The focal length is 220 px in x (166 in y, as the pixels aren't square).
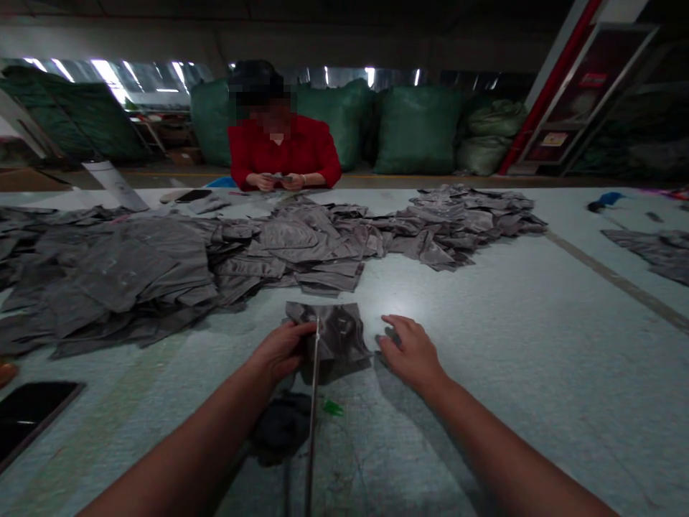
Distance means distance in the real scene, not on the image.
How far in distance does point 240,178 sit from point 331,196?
407 millimetres

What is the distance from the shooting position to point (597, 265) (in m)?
0.531

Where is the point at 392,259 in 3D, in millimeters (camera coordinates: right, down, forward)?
(129, 3, 569)

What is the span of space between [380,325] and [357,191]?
86.9cm

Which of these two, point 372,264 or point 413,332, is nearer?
point 413,332

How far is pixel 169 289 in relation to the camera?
399 mm

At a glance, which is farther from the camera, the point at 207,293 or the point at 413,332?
the point at 207,293

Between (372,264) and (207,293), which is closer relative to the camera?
(207,293)

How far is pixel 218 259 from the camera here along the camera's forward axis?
468mm

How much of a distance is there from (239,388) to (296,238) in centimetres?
40.7

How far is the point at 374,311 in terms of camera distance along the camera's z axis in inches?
16.87

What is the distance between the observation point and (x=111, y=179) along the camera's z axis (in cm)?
79.5

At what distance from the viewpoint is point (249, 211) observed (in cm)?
84.5

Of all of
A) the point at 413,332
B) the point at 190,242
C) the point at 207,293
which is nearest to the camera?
the point at 413,332

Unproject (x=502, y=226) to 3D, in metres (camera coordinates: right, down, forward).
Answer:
(0.473, -0.128, 0.614)

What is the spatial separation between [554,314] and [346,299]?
1.373ft

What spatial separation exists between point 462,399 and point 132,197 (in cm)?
119.9

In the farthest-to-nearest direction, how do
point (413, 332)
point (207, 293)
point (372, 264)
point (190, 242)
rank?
point (372, 264)
point (190, 242)
point (207, 293)
point (413, 332)

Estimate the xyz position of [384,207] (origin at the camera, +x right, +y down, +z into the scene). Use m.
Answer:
(0.159, -0.267, 0.847)

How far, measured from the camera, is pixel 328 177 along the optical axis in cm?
101.4

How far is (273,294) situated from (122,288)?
0.788 ft

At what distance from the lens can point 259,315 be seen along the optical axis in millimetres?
431

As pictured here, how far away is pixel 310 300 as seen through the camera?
456 mm
